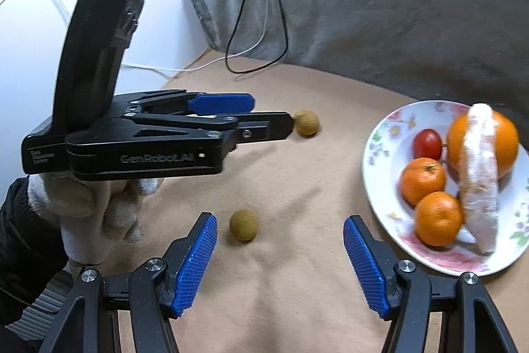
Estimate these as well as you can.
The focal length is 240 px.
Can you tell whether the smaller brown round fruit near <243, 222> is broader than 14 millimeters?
yes
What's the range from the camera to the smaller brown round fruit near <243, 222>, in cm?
19.0 centimeters
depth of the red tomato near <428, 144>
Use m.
0.182 meters
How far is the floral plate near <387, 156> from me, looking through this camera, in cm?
19.6 centimeters
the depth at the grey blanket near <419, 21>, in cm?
18.6 centimeters
